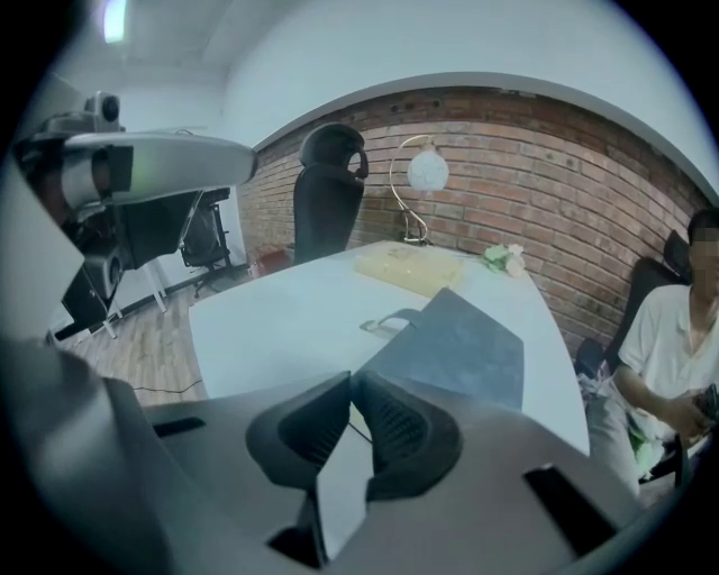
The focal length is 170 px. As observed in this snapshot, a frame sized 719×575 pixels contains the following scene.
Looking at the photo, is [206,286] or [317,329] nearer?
[317,329]

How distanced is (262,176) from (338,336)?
1.860 m

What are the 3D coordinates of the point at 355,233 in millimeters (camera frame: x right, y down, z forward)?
(-30, -324, 949)

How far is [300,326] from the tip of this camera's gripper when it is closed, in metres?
0.156

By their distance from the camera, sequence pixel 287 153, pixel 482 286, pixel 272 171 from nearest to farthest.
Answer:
pixel 482 286
pixel 287 153
pixel 272 171

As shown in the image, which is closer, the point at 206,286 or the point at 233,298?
the point at 233,298

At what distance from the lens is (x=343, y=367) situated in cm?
18.2

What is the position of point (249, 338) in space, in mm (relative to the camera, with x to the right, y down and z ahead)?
(-156, 70, 210)

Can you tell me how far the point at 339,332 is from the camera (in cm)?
23.0

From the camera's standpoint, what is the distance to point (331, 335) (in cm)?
22.6

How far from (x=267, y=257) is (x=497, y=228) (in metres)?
1.592

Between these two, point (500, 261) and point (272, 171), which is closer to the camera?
point (500, 261)

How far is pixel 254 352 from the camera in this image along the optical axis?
0.191 metres

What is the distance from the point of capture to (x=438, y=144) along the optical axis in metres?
0.532

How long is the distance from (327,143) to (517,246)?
2.283ft

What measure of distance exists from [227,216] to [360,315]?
269.2cm

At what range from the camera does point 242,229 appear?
206.9 centimetres

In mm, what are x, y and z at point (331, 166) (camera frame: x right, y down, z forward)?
(-80, -339, 407)

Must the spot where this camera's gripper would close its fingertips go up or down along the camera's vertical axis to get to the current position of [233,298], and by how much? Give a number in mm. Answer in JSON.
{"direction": "up", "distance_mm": 35}

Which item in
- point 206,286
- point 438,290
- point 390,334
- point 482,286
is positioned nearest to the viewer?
point 390,334

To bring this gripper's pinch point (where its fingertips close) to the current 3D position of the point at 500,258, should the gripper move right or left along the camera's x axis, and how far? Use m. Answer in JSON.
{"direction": "right", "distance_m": 0.460}

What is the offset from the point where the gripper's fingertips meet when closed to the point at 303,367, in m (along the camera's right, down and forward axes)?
(-0.058, 0.037, 0.072)

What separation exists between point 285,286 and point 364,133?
34.50 inches

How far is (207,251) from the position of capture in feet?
4.356

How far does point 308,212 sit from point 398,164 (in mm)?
543

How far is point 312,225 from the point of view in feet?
1.463

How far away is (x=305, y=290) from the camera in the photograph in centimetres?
32.9
